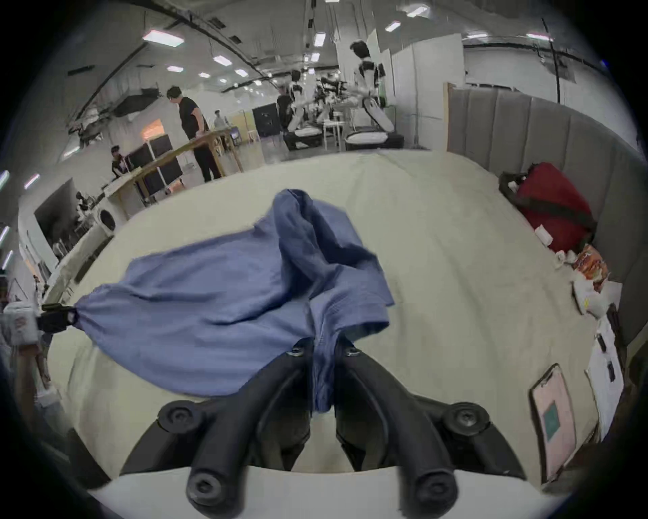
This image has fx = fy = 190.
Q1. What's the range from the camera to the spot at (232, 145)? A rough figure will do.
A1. 71 in

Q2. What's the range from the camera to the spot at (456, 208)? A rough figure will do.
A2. 14 in

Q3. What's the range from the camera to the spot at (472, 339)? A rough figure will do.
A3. 6 in

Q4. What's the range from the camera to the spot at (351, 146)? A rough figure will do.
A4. 78 in

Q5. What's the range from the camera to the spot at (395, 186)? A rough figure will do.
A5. 18 in

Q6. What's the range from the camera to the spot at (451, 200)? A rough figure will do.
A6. 15 in

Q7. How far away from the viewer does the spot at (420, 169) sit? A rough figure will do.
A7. 22 in

